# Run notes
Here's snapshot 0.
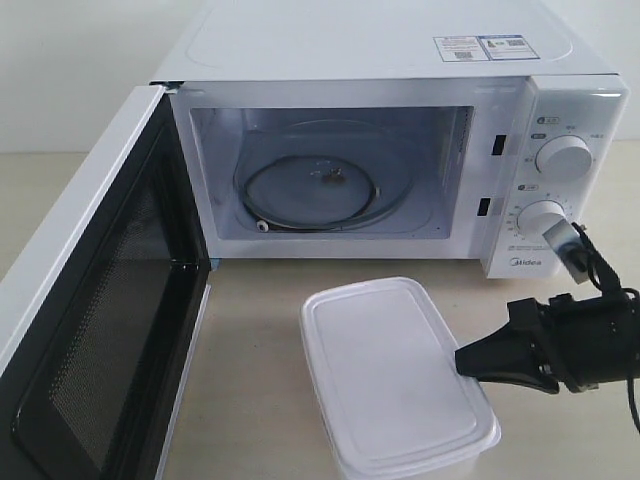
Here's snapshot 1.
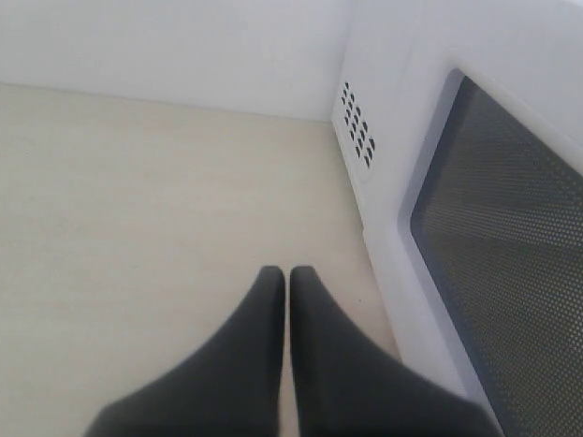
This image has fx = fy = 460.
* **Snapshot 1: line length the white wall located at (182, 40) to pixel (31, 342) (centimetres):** 41.3
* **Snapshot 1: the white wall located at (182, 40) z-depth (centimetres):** 58.5
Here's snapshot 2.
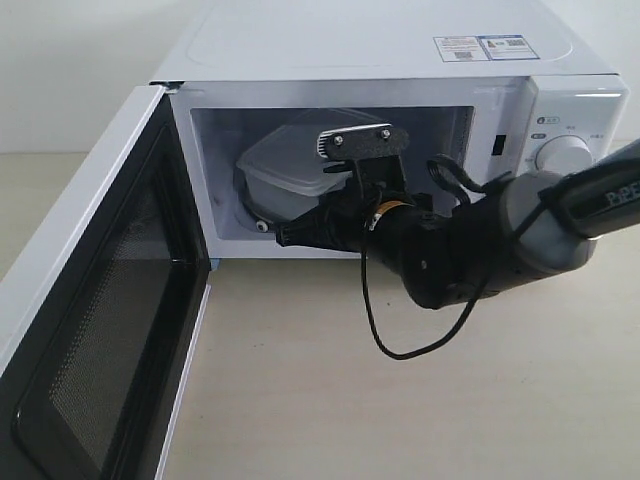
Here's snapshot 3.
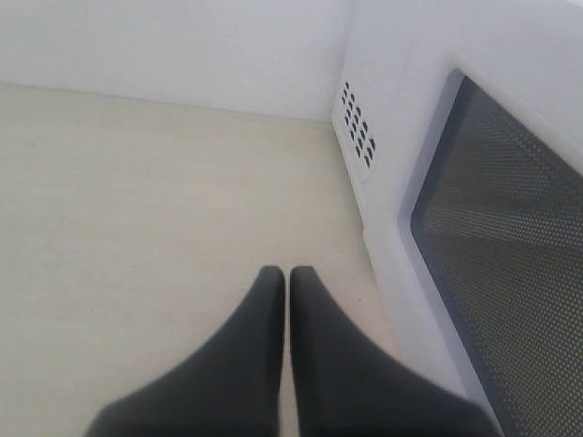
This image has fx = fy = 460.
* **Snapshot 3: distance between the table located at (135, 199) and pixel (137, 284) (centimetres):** 11.9
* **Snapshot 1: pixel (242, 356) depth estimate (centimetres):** 7.4
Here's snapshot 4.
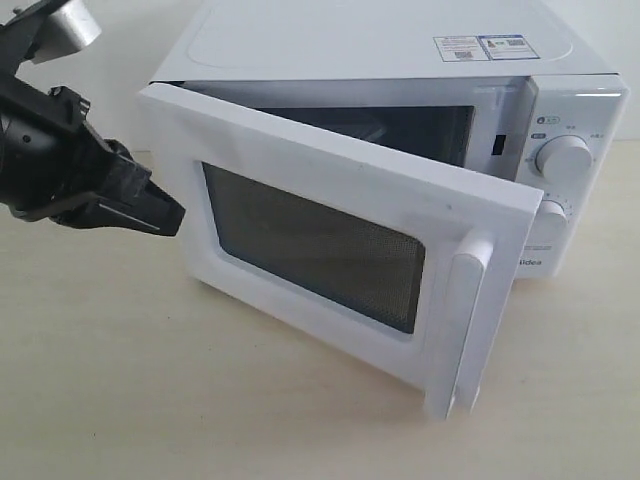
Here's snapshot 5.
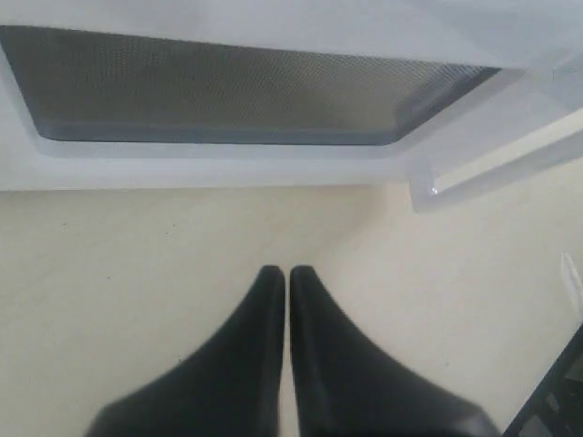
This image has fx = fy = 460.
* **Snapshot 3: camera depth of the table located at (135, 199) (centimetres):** 46.0
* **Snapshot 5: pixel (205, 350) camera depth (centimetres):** 7.5
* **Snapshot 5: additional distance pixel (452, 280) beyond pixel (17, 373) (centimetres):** 11.8
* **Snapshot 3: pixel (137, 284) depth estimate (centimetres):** 37.0
